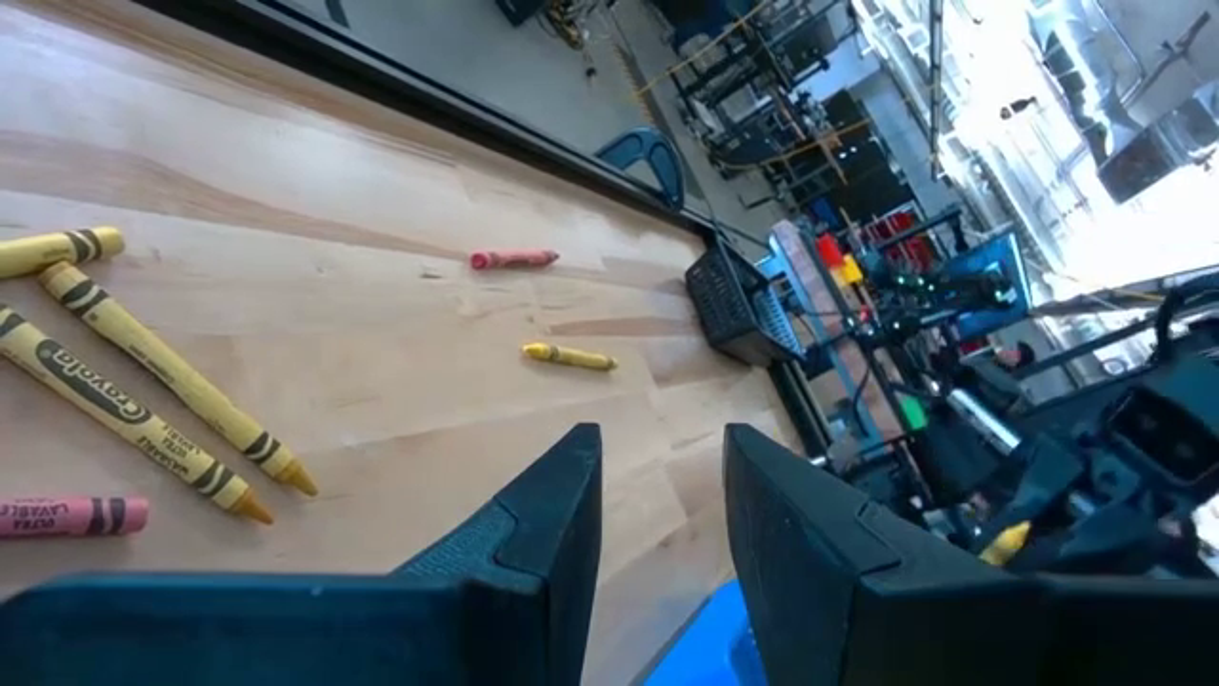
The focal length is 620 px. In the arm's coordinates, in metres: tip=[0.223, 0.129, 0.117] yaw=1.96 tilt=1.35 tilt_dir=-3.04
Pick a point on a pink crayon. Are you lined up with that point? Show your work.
Pink crayon: at (31, 515)
Going straight down, the gripper lands at: (254, 658)
Error right in the image ≈ -0.063 m
Error up in the image ≈ 0.008 m
Image right, in the arm's axes = (cos(yaw), sin(yaw)) = (cos(1.96), sin(1.96)) = (-0.379, 0.925)
Image up, in the arm's axes = (-sin(yaw), cos(yaw)) = (-0.925, -0.379)
Move = error right × image right + error up × image up = -0.063 × (-0.379, 0.925) + 0.008 × (-0.925, -0.379) = (0.016, -0.061) m
Target = tip + move = (0.223, 0.129) + (0.016, -0.061) = (0.239, 0.068) m
Distance to move = √(0.016² + (-0.061)²) = 0.063 m
Lined up (within 0.02 m)? 0.063 ≥ 0.02, so no
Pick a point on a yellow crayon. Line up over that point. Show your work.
Yellow crayon: at (65, 282)
Going straight down, the gripper lands at: (254, 658)
Error right in the image ≈ -0.092 m
Error up in the image ≈ 0.065 m
Image right, in the arm's axes = (cos(yaw), sin(yaw)) = (cos(1.96), sin(1.96)) = (-0.379, 0.925)
Image up, in the arm's axes = (-sin(yaw), cos(yaw)) = (-0.925, -0.379)
Move = error right × image right + error up × image up = -0.092 × (-0.379, 0.925) + 0.065 × (-0.925, -0.379) = (-0.025, -0.110) m
Target = tip + move = (0.223, 0.129) + (-0.025, -0.110) = (0.198, 0.019) m
Distance to move = √((-0.025)² + (-0.110)²) = 0.113 m
Lined up already (within 0.02 m)? 0.113 ≥ 0.02, so no
